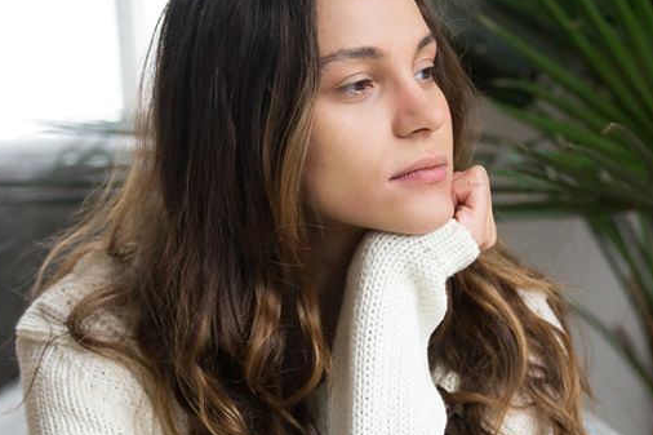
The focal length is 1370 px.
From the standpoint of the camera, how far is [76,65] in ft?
9.41

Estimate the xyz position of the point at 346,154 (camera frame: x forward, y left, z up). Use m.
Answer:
(1.18, -0.02, 0.05)

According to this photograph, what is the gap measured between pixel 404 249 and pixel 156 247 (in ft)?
0.80

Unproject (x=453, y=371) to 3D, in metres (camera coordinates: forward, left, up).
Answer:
(1.34, -0.13, -0.15)

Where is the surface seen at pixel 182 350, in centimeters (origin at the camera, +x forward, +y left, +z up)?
(124, 13, -12)

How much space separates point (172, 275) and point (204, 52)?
0.68 feet

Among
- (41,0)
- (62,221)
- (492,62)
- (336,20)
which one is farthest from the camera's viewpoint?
(41,0)

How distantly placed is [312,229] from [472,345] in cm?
21

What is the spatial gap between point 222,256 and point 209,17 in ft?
0.70

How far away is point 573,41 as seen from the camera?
147 cm

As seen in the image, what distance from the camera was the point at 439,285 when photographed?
1.23 m

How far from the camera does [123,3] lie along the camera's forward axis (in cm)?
276

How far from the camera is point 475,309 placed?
1.36 meters

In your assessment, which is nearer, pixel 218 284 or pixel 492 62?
pixel 218 284

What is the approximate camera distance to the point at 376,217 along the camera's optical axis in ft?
3.93

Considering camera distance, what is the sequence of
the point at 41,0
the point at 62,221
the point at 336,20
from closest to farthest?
the point at 336,20 → the point at 62,221 → the point at 41,0

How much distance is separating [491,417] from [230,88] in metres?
0.40

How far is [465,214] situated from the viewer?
4.19 feet

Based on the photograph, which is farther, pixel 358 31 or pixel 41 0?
pixel 41 0

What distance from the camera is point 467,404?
1317 mm

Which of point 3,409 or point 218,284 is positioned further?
point 3,409

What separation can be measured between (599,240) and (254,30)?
867 mm

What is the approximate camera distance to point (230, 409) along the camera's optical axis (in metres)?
1.25
